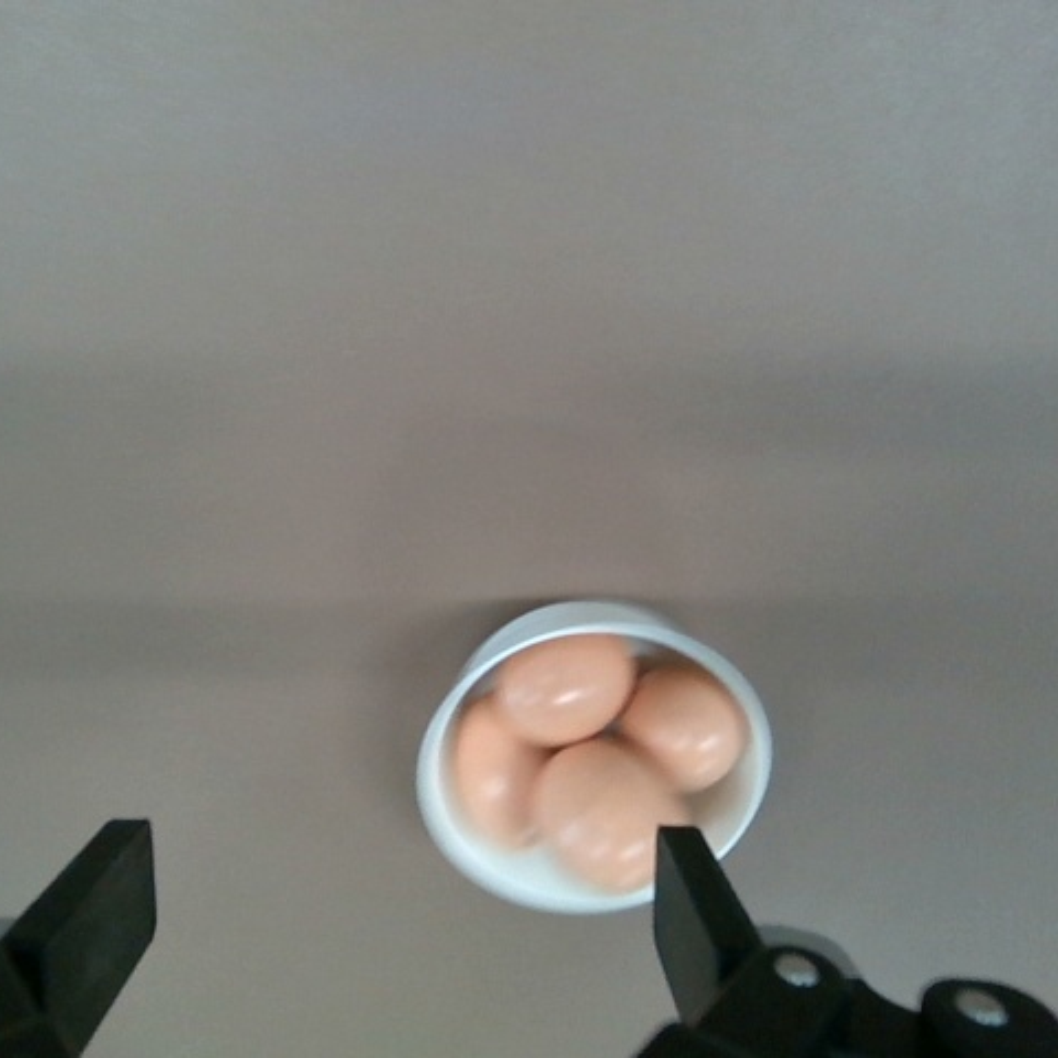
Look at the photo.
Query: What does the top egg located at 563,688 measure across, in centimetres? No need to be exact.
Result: Maybe 4 centimetres.
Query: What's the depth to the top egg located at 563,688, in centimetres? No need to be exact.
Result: Depth: 28 centimetres.
